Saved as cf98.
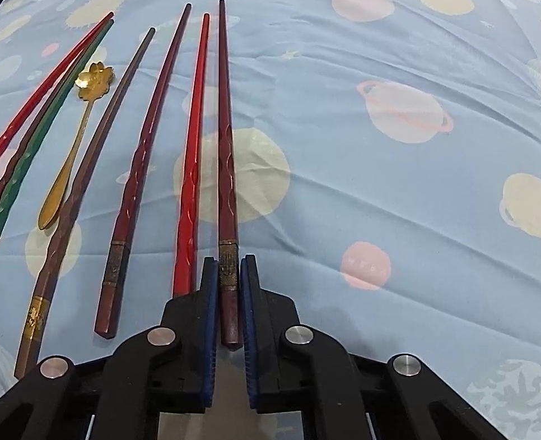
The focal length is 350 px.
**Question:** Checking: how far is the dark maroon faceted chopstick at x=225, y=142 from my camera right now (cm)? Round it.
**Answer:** Around 16 centimeters.

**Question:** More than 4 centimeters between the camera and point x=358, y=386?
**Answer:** Yes.

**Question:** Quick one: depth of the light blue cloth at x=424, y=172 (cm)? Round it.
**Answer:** Around 15 centimeters.

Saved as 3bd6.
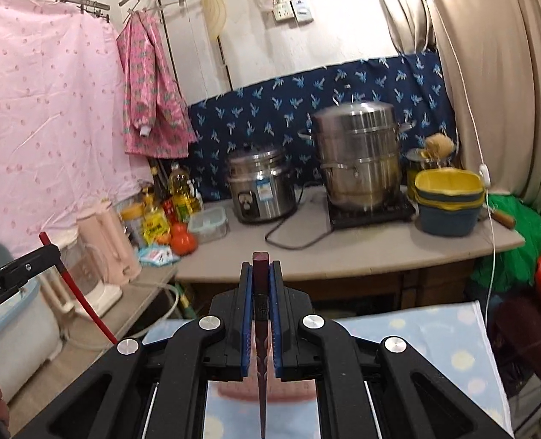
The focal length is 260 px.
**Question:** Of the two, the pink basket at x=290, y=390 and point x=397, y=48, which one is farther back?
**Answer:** Point x=397, y=48.

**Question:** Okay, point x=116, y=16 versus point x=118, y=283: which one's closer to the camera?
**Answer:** Point x=118, y=283.

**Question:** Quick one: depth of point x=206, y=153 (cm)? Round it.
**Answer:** Around 123 centimeters.

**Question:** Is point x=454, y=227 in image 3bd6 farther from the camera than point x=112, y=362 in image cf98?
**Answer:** Yes.

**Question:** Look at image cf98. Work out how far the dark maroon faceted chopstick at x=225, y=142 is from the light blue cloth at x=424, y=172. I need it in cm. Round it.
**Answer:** Around 9 centimeters.

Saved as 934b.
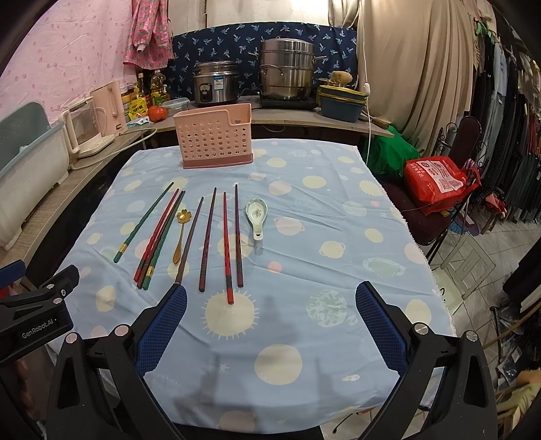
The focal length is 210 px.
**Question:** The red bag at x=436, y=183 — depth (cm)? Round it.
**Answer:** Around 76 centimeters.

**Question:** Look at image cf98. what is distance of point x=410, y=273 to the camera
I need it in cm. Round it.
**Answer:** Around 13 centimeters.

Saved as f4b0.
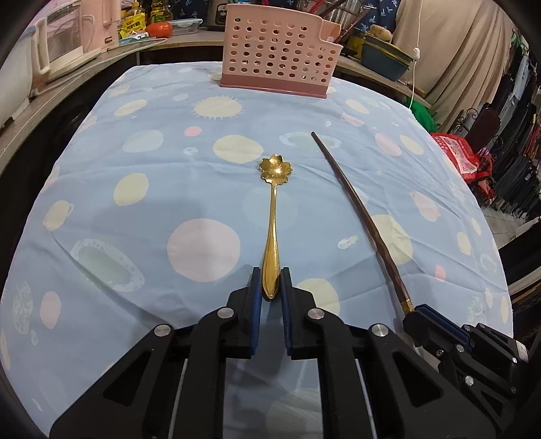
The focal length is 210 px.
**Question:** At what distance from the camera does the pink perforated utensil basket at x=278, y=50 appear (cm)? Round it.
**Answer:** Around 23 centimeters.

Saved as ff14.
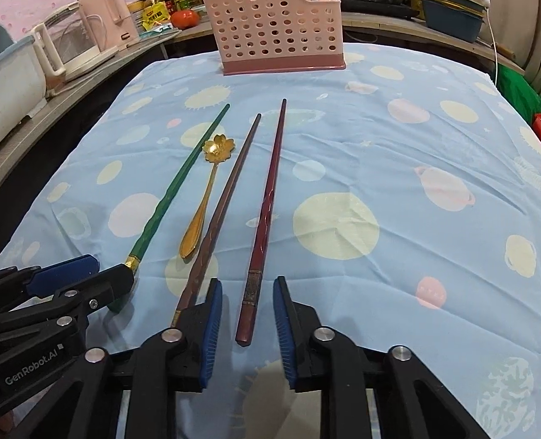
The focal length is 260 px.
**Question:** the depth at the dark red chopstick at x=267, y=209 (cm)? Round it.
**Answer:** Around 17 centimeters.

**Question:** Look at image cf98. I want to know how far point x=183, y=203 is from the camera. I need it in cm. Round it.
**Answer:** Around 15 centimeters.

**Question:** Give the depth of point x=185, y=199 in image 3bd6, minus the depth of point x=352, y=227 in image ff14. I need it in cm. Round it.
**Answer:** 91 centimeters.

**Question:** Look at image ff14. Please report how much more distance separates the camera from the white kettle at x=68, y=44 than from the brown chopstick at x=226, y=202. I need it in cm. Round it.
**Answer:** Around 34 centimeters.

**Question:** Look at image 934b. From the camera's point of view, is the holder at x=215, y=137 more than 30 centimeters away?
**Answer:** Yes.

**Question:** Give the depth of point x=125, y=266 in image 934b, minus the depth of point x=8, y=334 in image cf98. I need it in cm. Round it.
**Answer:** 15 centimeters.

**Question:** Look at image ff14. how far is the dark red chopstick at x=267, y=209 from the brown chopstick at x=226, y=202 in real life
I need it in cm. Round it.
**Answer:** Around 3 centimeters.

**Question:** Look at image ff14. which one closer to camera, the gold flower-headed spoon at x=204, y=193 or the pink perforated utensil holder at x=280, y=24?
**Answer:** The gold flower-headed spoon.

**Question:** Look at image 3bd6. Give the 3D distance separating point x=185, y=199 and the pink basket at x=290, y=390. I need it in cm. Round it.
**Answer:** Around 88 centimeters.

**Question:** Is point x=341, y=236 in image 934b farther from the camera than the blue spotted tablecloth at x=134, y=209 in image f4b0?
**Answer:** Yes.

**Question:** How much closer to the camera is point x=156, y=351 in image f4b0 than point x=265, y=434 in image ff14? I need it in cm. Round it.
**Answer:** 3 centimeters.

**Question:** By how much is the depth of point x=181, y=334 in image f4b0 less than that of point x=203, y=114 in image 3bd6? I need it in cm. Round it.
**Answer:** 106 centimeters.

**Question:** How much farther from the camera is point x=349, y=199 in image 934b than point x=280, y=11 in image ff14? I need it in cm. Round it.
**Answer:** 15 centimeters.

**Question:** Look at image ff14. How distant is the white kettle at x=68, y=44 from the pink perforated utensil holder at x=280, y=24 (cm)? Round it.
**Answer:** Around 82 centimeters.

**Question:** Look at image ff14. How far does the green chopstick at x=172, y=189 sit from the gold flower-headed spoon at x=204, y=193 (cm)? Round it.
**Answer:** Around 3 centimeters.

